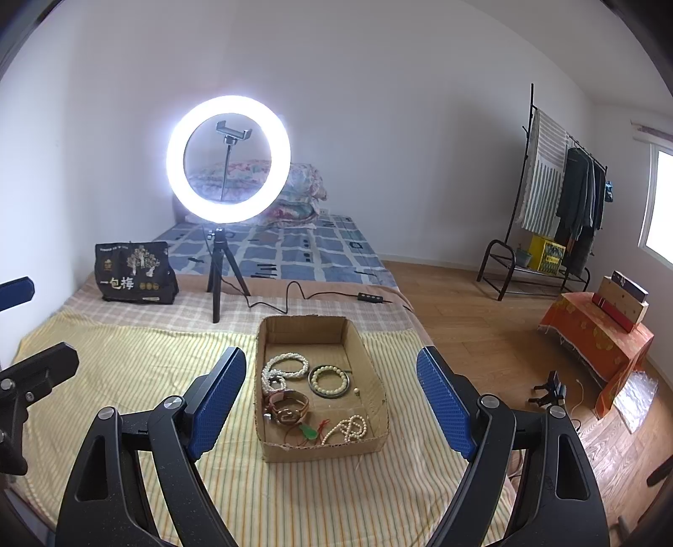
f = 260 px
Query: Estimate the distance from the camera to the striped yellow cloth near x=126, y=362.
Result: approximately 34.9 centimetres
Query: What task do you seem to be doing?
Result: Picking up or sorting jewelry
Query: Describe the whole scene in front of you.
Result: You are facing a bed covered with striped and checked cloths, with an open cardboard box of bracelets and beads between your grippers. A lit ring light on a tripod and a black bag stand behind the box. To the right, on a wooden floor, there is a clothes rack with hanging garments and a small table with an orange cover near a window.
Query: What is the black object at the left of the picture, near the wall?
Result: It is a black bag with light-colored lettering and a tree design on it.
